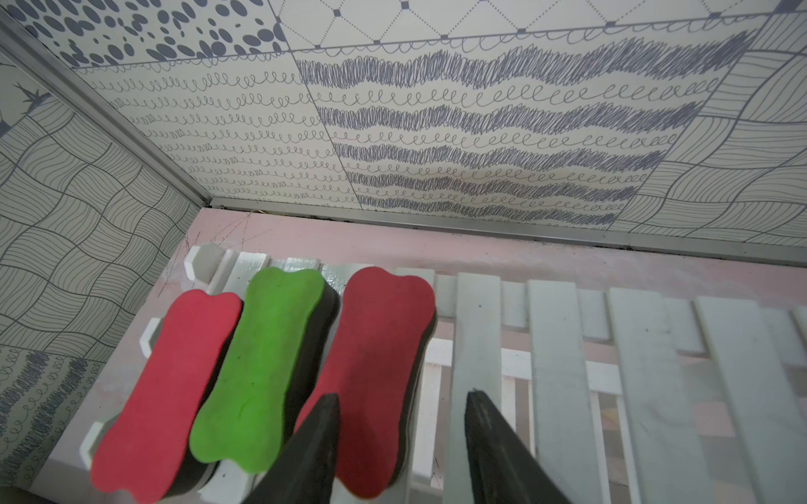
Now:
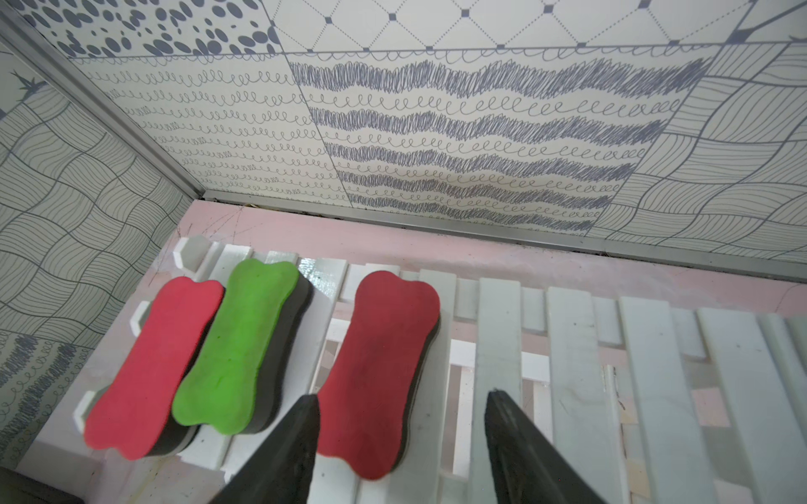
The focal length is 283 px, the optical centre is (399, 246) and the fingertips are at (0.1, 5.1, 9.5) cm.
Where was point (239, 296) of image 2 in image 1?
[259, 309]
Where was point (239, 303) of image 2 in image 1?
[260, 318]
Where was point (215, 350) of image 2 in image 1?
[235, 373]
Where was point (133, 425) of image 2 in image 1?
[146, 463]
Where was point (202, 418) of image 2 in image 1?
[224, 453]
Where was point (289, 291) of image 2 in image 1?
[315, 302]
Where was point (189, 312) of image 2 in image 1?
[204, 330]
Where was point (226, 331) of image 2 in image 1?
[247, 350]
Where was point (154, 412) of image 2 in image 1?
[170, 447]
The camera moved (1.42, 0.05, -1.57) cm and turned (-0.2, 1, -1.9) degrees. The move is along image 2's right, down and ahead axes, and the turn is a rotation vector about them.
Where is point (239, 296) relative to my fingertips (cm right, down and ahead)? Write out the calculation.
In image 1: (259, 309)
Lens distortion: small
Corrected for the turn = (259, 309) rotated by (0.2, -1, 1.9) degrees = (251, 304)
Shift in x = 251 − 239 = 12 px
Pixels from centre = 251 − 399 = -148 px
Depth = (focal length × move right − pixels from centre × move ahead) / shift = (283 × 1.42 − (-148) × (-1.57)) / 12 = (401.86 − 232.36) / 12 = 169.5 / 12 = 14.1 cm
Right of the camera ≈ -7.9 cm
Down from the camera ≈ 2.3 cm
Offset = (right, down, depth) − fingertips = (-7.9, 2.3, 14.1) − (0.1, 5.1, 9.5) = (-8.0, -2.8, 4.6) cm
Would closing now pinch that exact spot? no
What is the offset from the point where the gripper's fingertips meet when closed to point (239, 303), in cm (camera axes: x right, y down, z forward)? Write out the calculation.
In image 1: (260, 318)
Lens distortion: small
Corrected for the turn = (260, 318) rotated by (0.2, -1, 1.9) degrees = (252, 313)
Shift in x = 252 − 239 = 13 px
Pixels from centre = 252 − 399 = -147 px
Depth = (focal length × move right − pixels from centre × move ahead) / shift = (283 × 1.42 − (-147) × (-1.57)) / 13 = (401.86 − 230.79) / 13 = 171.07 / 13 = 13.2 cm
Right of the camera ≈ -7.5 cm
Down from the camera ≈ 2.5 cm
Offset = (right, down, depth) − fingertips = (-7.5, 2.5, 13.2) − (0.1, 5.1, 9.5) = (-7.6, -2.6, 3.7) cm
Would closing now pinch that exact spot? no
